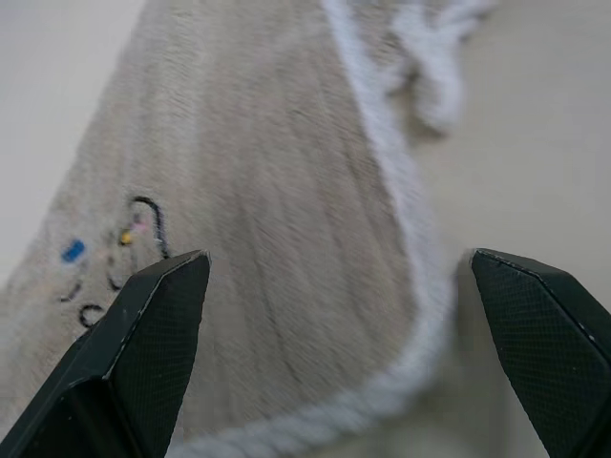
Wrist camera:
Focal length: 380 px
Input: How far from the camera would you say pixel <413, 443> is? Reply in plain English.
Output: The distance from the camera to pixel <413, 443> is 9 centimeters.
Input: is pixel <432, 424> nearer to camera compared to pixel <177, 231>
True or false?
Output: true
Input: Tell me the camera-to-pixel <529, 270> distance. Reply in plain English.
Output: The z-distance from the camera to pixel <529, 270> is 8 centimeters.
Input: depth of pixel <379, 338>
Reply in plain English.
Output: The camera is separated from pixel <379, 338> by 9 centimeters.
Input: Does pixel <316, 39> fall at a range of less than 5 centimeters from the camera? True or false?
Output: false
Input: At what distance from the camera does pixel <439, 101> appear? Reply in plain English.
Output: Pixel <439, 101> sits 11 centimeters from the camera.
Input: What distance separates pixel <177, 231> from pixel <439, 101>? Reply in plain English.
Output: Pixel <439, 101> lies at a distance from pixel <177, 231> of about 9 centimeters.
